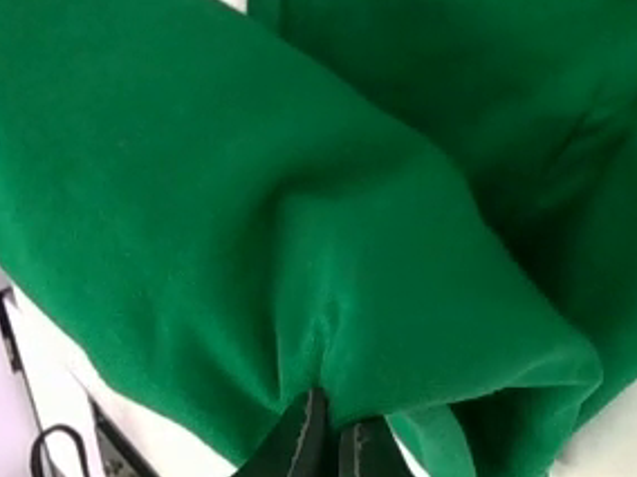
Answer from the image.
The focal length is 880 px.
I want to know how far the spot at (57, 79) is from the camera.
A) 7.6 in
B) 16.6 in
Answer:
A
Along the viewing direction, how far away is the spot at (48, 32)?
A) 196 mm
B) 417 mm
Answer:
A
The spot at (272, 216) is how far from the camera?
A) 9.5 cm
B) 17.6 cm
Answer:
B
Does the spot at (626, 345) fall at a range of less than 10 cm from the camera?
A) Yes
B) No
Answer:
B
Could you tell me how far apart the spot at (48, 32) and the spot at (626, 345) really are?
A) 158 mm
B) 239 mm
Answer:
A
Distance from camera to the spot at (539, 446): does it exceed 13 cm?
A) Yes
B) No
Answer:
A
